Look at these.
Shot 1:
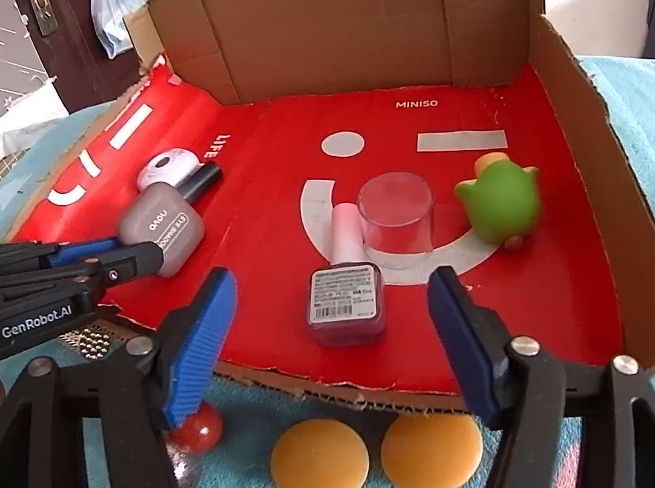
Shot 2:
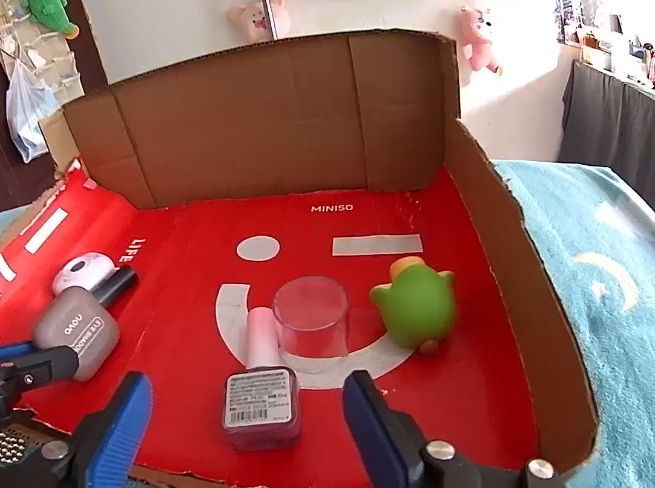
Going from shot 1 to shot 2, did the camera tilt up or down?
Up.
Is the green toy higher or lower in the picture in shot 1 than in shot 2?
Higher.
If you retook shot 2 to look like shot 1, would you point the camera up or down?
Down.
